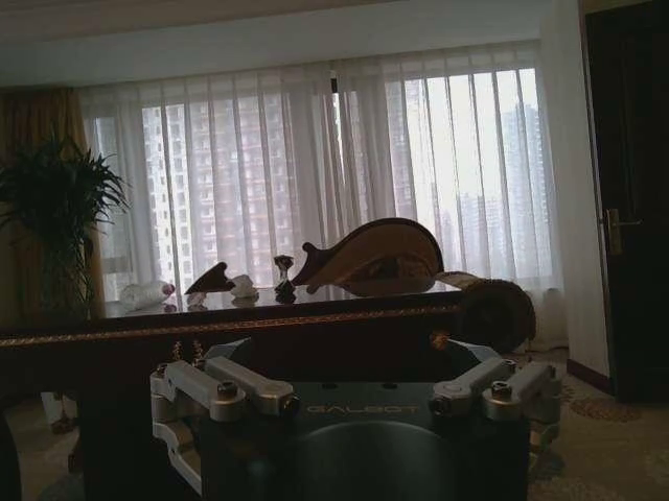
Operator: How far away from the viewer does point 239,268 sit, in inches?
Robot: 122.7 in
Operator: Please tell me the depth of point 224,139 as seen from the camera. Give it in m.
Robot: 3.145 m
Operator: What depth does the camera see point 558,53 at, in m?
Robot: 2.378 m
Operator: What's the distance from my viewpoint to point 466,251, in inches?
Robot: 122.2 in
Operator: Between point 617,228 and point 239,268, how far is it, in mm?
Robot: 2408 mm
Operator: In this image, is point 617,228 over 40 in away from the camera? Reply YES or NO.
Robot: YES
